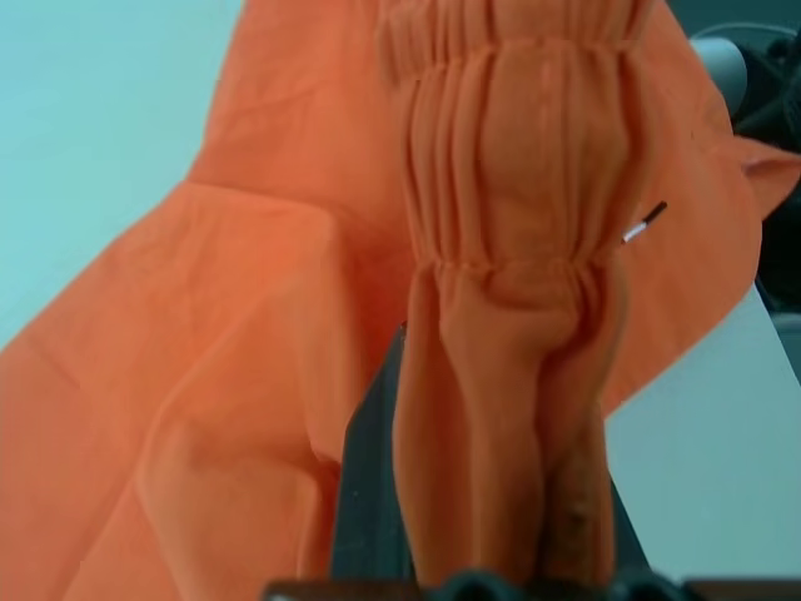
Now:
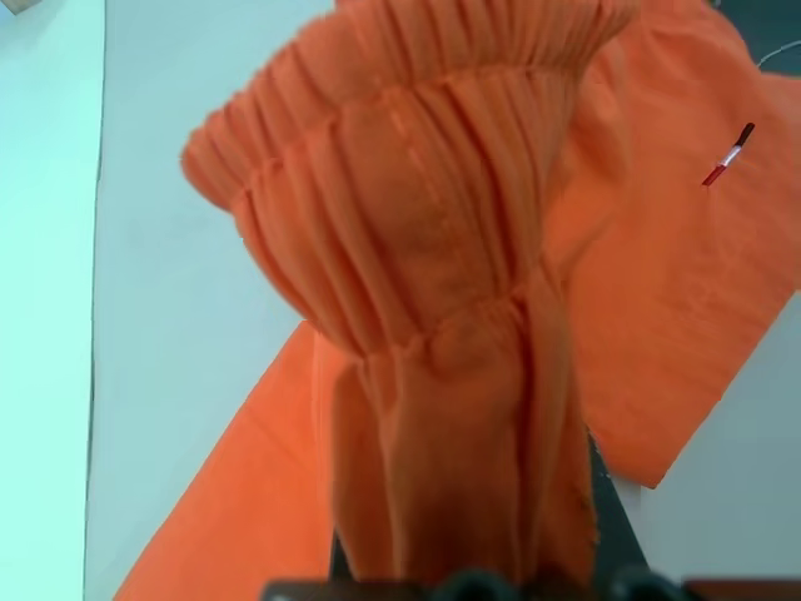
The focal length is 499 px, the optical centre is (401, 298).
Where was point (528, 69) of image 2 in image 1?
moved
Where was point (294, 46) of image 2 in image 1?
moved
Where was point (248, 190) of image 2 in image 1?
moved
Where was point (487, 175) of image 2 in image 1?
moved
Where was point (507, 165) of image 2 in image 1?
moved
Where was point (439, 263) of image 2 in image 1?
moved
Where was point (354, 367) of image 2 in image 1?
moved
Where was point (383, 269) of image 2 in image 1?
moved
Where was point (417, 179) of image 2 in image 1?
moved
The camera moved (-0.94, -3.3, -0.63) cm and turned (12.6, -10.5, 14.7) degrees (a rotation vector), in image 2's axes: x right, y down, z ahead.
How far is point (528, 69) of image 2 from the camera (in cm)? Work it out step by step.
Match in image 1: it moved, so can't triangulate
Estimated depth ≈ 7.7 cm
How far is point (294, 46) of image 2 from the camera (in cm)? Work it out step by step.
Match in image 1: it moved, so can't triangulate
Estimated depth ≈ 7.3 cm
